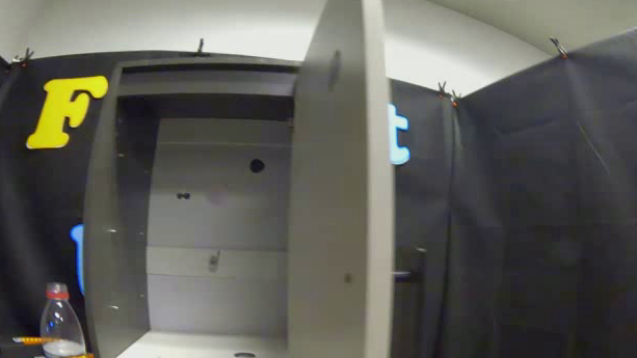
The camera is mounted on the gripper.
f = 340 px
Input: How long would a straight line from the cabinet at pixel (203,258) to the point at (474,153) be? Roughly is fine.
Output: Somewhere around 1047mm.
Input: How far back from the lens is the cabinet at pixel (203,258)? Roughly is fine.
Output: The depth is 712mm.
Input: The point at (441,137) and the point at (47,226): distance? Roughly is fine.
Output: Straight line: 1496mm.
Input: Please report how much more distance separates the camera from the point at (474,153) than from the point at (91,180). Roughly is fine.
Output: By about 733mm.
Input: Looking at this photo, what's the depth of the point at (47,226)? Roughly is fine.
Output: 776mm, roughly.
